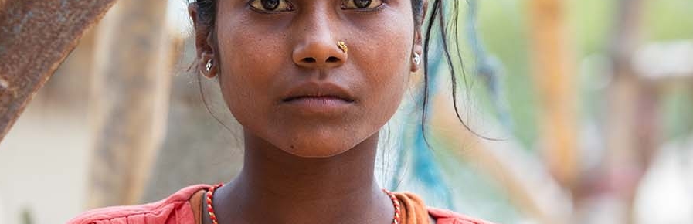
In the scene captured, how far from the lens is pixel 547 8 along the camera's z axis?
4.55 metres

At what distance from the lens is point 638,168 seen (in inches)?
206

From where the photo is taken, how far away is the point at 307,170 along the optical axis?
5.03ft

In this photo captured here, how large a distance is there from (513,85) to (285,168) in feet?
55.9

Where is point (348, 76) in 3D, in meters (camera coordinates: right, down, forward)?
(0.00, -0.04, 1.36)

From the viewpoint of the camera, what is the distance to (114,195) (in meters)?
2.47

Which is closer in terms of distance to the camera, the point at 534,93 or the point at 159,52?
the point at 159,52

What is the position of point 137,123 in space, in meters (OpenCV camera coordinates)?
(-0.44, 0.03, 2.48)

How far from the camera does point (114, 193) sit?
2.47 metres

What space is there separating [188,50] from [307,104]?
95 cm

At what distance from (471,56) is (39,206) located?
4.49 meters

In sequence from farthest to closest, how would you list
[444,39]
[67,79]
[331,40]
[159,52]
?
[67,79], [159,52], [444,39], [331,40]

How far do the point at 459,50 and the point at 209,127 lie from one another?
0.90 m

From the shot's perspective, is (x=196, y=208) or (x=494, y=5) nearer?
(x=196, y=208)

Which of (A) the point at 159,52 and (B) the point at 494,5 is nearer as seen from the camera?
(A) the point at 159,52

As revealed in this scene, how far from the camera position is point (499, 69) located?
7.96 ft

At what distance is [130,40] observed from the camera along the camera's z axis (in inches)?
97.9

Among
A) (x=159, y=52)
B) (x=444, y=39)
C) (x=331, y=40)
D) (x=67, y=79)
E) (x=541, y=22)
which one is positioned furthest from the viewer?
(x=67, y=79)

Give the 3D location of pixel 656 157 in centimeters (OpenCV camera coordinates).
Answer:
(139, 20, 529)

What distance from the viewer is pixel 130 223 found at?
1.47 meters

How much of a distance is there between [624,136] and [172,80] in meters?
2.98

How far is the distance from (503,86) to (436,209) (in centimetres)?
101

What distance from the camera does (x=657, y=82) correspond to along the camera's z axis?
5194 millimetres
